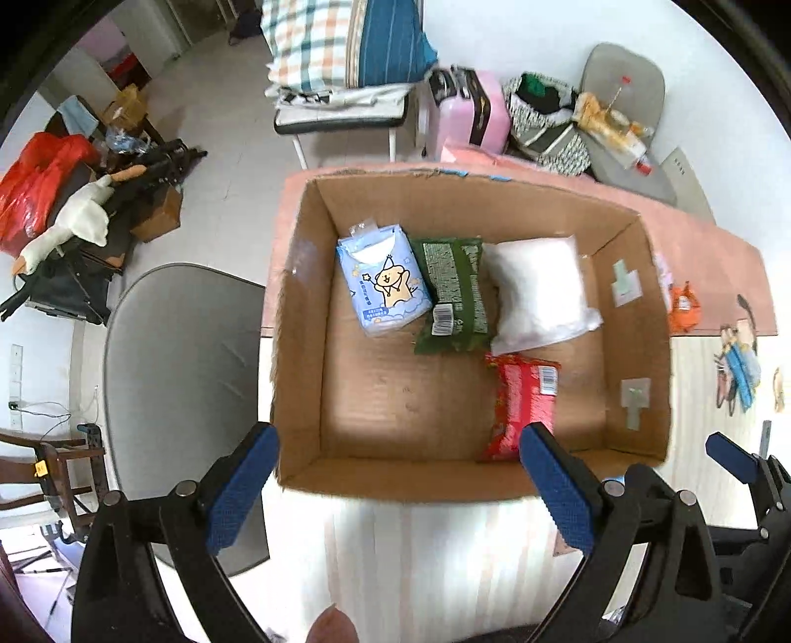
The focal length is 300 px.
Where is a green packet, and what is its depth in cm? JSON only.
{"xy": [453, 297], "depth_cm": 27.7}
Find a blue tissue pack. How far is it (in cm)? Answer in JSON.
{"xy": [383, 285], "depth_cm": 29.3}
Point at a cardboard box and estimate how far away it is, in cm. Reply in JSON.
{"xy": [297, 346], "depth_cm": 24.2}
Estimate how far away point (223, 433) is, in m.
0.30
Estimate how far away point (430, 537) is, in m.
0.28
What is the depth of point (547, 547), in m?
0.27
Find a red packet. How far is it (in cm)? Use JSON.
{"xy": [522, 403], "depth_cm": 26.4}
